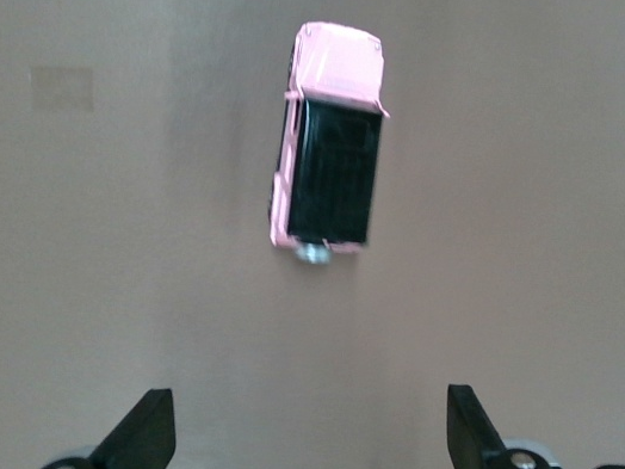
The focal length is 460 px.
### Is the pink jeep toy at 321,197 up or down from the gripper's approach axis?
up

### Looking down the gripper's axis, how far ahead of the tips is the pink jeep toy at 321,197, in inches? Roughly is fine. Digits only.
3

